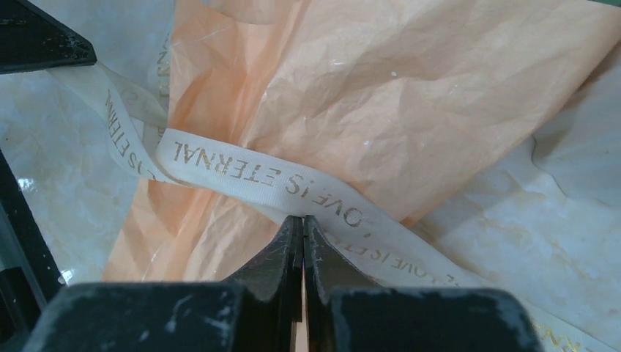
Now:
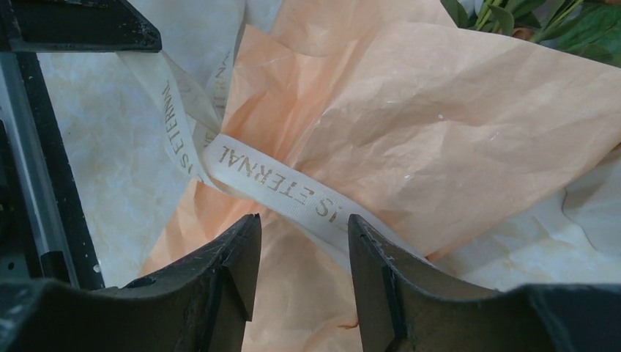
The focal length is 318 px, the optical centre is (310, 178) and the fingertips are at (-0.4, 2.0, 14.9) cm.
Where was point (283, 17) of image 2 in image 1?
out of view
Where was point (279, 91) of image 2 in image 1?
[225, 67]
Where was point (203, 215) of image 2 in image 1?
[161, 210]
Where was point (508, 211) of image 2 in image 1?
[475, 168]
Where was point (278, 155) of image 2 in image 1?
[233, 139]
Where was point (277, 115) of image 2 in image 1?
[227, 94]
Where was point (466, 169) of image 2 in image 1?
[427, 127]
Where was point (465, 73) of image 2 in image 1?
[413, 22]
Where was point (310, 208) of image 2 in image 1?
[279, 189]
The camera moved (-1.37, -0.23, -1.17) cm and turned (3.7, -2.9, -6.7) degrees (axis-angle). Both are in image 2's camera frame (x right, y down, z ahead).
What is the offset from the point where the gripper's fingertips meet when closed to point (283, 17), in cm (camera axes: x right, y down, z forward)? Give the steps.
Same point in image 1: out of view, so can't triangulate
Estimated depth ≈ 22.4 cm
Right of the camera = (x - centre x) × depth / focal length = (283 - 310) × 22.4 / 318 = -1.9 cm
Down from the camera = (y - centre y) × depth / focal length = (17 - 178) × 22.4 / 318 = -11.3 cm
Offset = (right, down, depth) - fingertips = (-1.9, -11.3, 22.4) - (-0.4, 2.0, 14.9) = (-1.5, -13.3, 7.5) cm
Would the fingertips close on that exact spot? no
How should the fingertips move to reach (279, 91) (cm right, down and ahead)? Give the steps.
Same point in image 1: (225, 67)
Lens distortion: small
Corrected for the turn = (225, 67) rotated by (-3.7, 2.9, 6.7) degrees = (255, 83)
Disparity in x = 255 - 279 = -24 px
Pixels from centre = 255 - 310 = -55 px
Depth = (focal length × move right - pixels from centre × move ahead) / disparity = (318 × (-1.37) - (-55) × (-1.17)) / (-24) = (-435.66 - 64.35) / (-24) = -500.01 / (-24) = 20.8 cm
Right of the camera = (x - centre x) × depth / focal length = (279 - 310) × 20.8 / 318 = -2.0 cm
Down from the camera = (y - centre y) × depth / focal length = (91 - 178) × 20.8 / 318 = -5.7 cm
Offset = (right, down, depth) - fingertips = (-2.0, -5.7, 20.8) - (-0.4, 2.0, 14.9) = (-1.6, -7.7, 5.9) cm
Would the fingertips close on that exact spot? no
